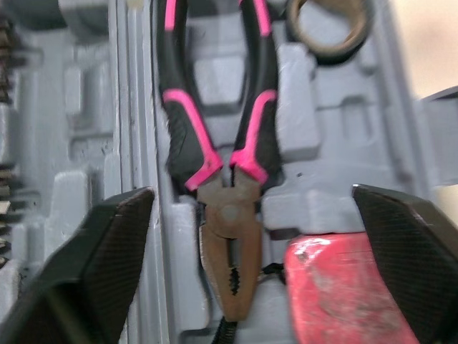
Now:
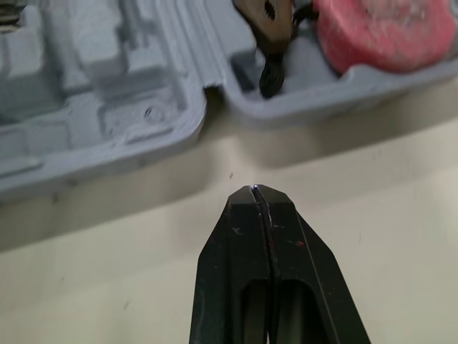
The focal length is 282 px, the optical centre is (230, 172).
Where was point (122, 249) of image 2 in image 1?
out of view
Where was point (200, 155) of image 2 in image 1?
out of view
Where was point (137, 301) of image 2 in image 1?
out of view
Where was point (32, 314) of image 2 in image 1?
out of view
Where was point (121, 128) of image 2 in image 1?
out of view
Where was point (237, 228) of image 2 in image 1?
on the gripper
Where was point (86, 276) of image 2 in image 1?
out of view
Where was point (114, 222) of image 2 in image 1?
out of view
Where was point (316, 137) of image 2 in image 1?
out of view
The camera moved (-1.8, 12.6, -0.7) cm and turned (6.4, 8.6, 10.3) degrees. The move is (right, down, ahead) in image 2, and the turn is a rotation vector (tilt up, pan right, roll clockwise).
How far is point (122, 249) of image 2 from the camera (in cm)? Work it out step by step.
In image 1: out of view, so can't triangulate
Depth ≈ 10.3 cm
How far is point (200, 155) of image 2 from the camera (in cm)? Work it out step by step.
In image 1: out of view, so can't triangulate
Depth ≈ 11.7 cm
